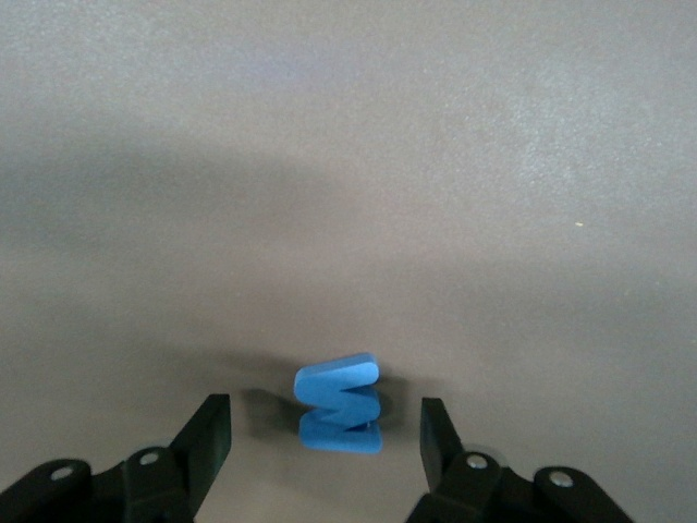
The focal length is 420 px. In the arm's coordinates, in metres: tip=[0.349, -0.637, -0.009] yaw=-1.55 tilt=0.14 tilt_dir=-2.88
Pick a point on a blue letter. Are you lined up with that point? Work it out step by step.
Blue letter: pixel (339, 404)
Going straight down, the gripper lands at: (325, 425)
Error right in the picture ~ 0.006 m
Error up in the picture ~ 0.014 m
Picture right, in the arm's axes = (cos(yaw), sin(yaw)) = (cos(-1.55), sin(-1.55)) = (0.021, -1.000)
Picture up, in the arm's axes = (-sin(yaw), cos(yaw)) = (1.000, 0.021)
Move = error right * picture right + error up * picture up = 0.006 * (0.021, -1.000) + 0.014 * (1.000, 0.021) = (0.014, -0.006) m
Target = tip + move = (0.349, -0.637) + (0.014, -0.006) = (0.363, -0.643) m
Distance to move = sqrt(0.014**2 + (-0.006)**2) = 0.015 m
Lined up (within 0.02 m)? 0.015 < 0.02, so yes
